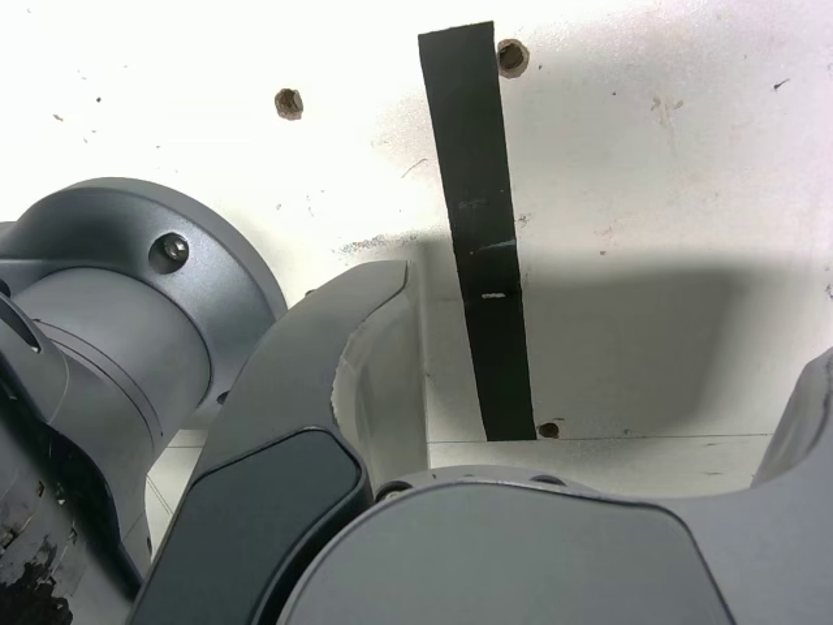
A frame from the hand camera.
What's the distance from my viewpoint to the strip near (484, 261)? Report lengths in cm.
Roughly 16.7 centimetres
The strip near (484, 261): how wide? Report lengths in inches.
Roughly 0.8 inches
